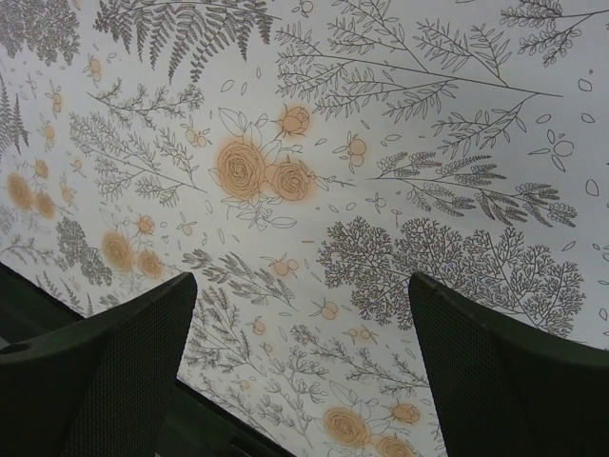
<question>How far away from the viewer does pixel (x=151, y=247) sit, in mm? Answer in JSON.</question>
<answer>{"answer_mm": 334}</answer>
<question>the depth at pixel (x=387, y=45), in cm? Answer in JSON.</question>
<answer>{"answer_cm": 20.3}</answer>
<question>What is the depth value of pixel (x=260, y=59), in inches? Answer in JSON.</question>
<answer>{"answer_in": 9.3}</answer>
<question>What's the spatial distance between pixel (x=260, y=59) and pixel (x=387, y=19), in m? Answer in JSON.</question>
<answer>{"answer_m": 0.082}</answer>
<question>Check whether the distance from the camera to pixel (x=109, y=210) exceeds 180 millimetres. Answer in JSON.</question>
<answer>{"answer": true}</answer>
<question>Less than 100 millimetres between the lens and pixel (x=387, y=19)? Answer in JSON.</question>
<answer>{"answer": false}</answer>
